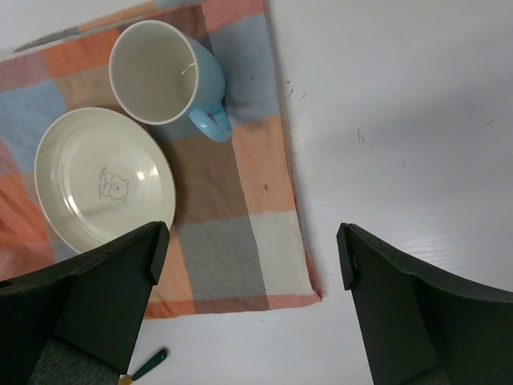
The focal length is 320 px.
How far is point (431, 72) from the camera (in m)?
0.302
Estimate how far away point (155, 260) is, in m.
0.141
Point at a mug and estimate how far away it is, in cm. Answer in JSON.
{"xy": [166, 78], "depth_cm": 32.8}
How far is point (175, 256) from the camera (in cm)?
40.6
